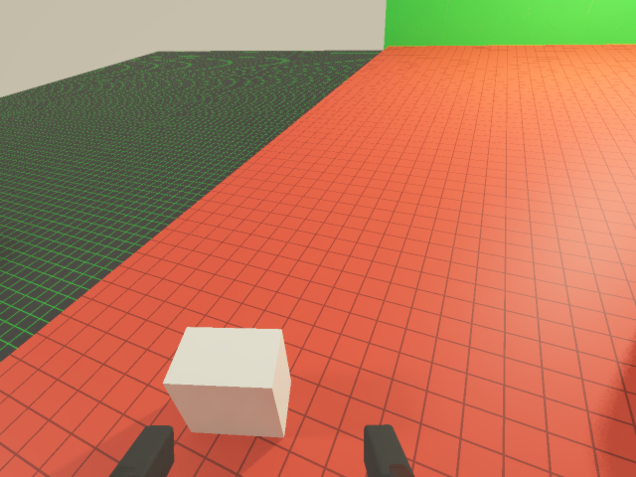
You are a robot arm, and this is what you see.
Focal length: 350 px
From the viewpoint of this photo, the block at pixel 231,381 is 144 mm away.
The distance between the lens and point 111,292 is 251 mm.
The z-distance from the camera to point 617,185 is 331 mm.
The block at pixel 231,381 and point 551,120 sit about 502 mm from each other.
